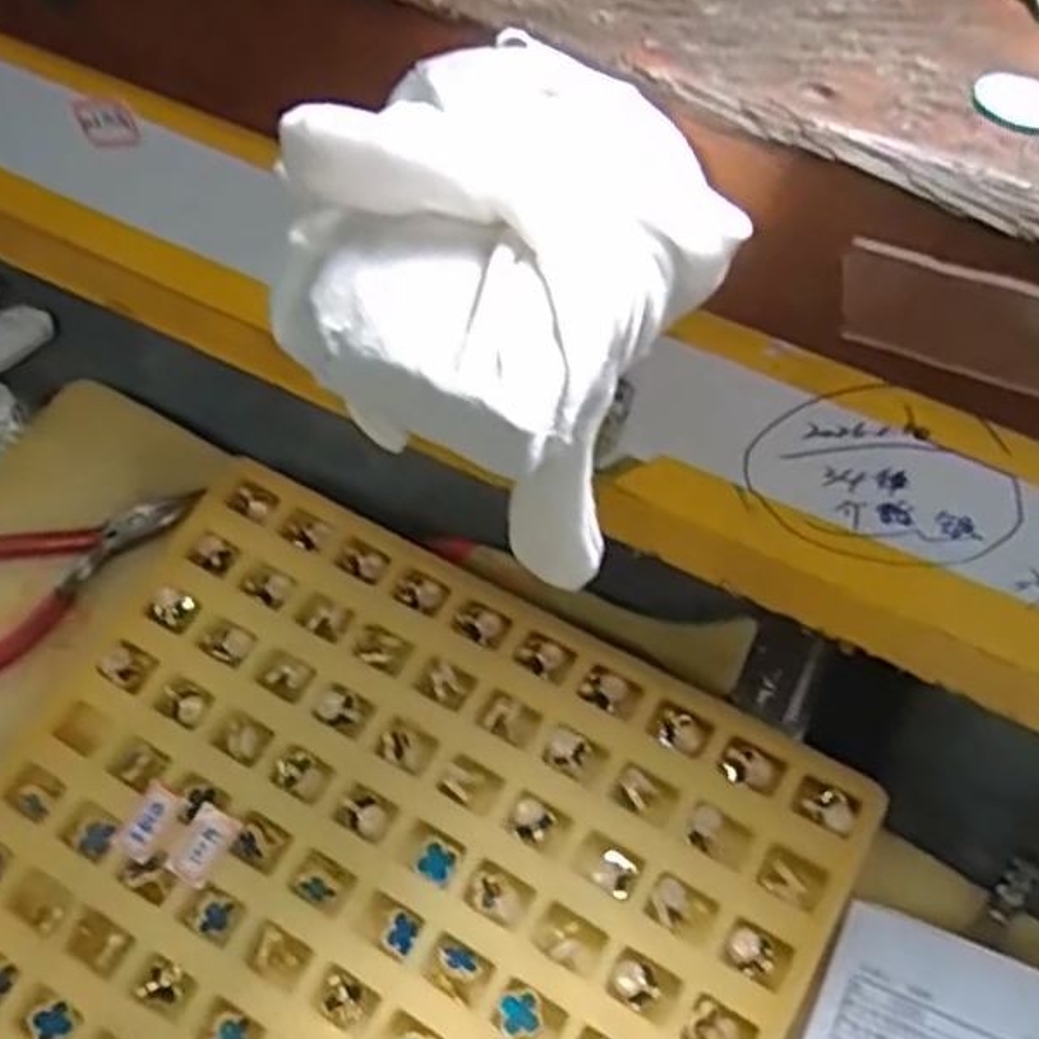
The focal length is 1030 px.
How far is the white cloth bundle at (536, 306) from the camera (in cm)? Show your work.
Endpoints: (280, 119), (679, 321)
Physical size ~ 8.5 cm
Size in pixels = sqrt((679 - 280)**2 + (321 - 119)**2) = 447 px
Depth = focal length * physical size / size in pixels = 1030 * 8.5 / 447 = 19.6 cm
